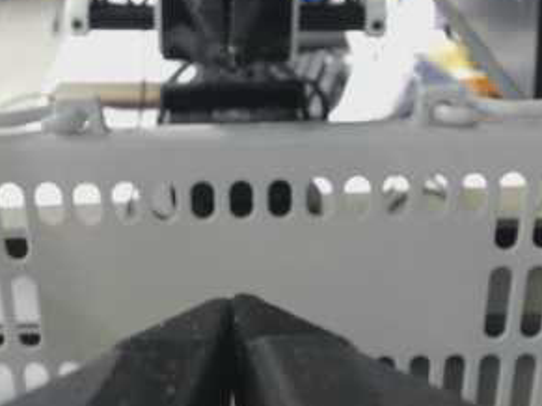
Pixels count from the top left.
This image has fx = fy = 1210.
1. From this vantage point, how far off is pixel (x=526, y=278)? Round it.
Roughly 0.44 m.
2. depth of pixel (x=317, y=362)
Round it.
I'd say 0.12 m.
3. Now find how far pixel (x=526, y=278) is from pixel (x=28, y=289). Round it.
About 0.18 m apart.
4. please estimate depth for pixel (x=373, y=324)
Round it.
That's 0.45 m.
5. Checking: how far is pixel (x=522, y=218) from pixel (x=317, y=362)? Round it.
~0.32 m
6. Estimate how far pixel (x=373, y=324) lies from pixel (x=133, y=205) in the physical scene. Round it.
Estimated: 0.10 m.
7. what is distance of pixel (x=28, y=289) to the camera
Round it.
0.44 m from the camera.
